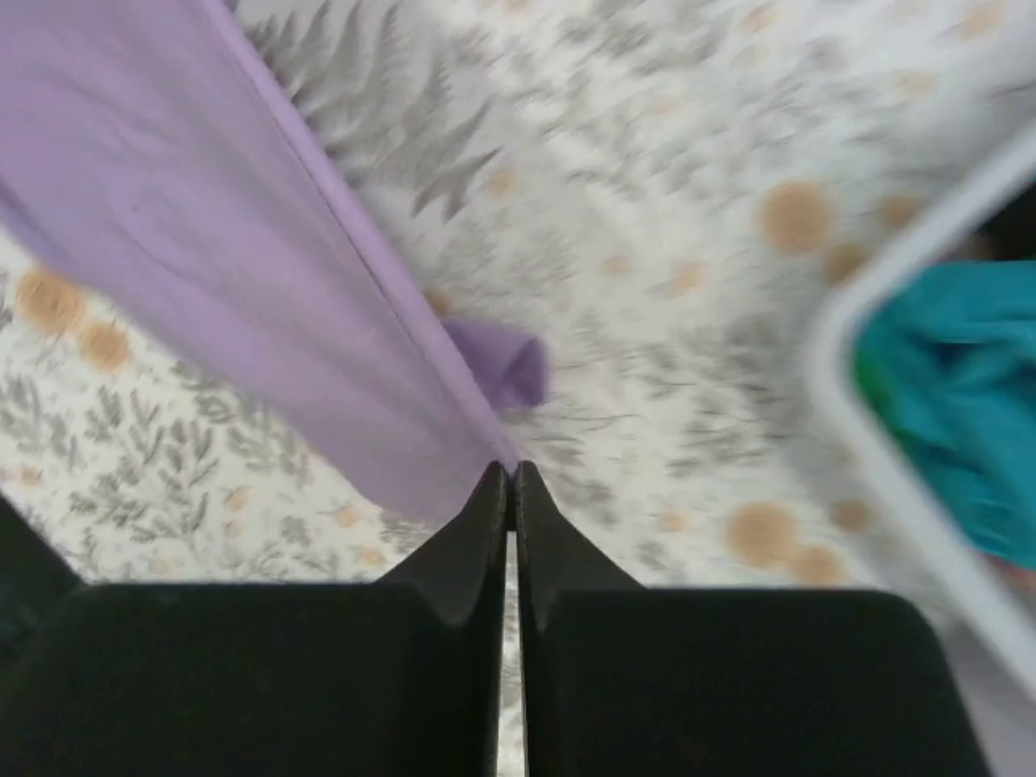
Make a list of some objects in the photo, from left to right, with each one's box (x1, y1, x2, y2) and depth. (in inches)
- white plastic bin: [806, 125, 1036, 701]; 10.5 in
- teal cloth: [856, 261, 1036, 568]; 11.2 in

